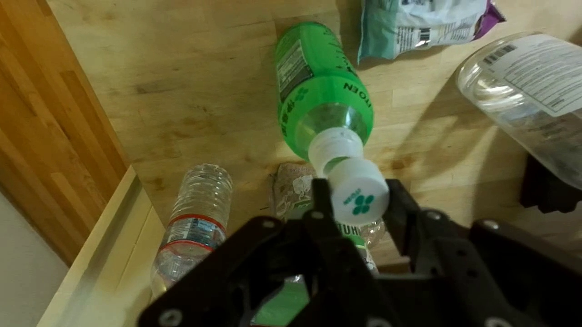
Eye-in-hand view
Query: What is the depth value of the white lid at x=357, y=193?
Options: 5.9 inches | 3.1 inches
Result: 5.9 inches
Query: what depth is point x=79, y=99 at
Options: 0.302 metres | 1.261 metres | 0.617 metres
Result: 1.261 metres
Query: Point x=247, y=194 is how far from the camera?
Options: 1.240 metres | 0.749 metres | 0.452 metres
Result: 0.452 metres
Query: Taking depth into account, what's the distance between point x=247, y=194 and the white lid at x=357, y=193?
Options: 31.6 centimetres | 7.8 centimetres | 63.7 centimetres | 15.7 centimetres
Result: 31.6 centimetres
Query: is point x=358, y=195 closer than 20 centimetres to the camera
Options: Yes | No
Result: Yes
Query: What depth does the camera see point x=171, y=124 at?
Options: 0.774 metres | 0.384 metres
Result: 0.384 metres
